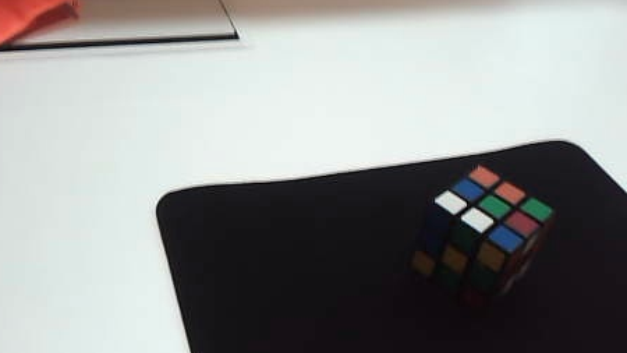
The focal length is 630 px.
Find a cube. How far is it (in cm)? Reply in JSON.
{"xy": [482, 233], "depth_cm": 36.7}
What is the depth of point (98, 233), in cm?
41.2
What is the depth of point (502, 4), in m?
0.747
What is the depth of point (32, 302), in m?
0.368
